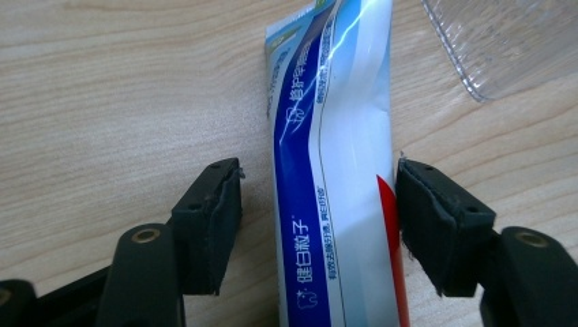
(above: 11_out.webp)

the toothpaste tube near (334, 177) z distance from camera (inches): 3
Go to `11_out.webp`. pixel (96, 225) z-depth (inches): 4
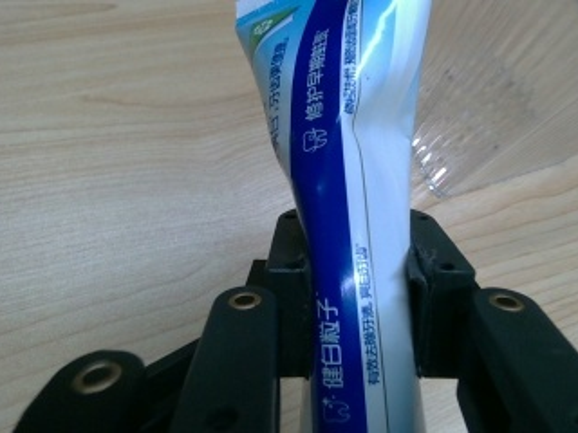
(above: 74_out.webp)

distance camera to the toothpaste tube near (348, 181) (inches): 3
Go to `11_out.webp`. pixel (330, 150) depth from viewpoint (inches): 3
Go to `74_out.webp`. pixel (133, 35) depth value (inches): 8
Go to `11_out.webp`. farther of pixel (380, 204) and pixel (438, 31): pixel (438, 31)
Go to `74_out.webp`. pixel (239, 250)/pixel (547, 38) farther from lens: pixel (239, 250)
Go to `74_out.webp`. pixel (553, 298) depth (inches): 7
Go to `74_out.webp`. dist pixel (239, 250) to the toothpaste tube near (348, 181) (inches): 4
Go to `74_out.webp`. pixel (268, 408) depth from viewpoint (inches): 2
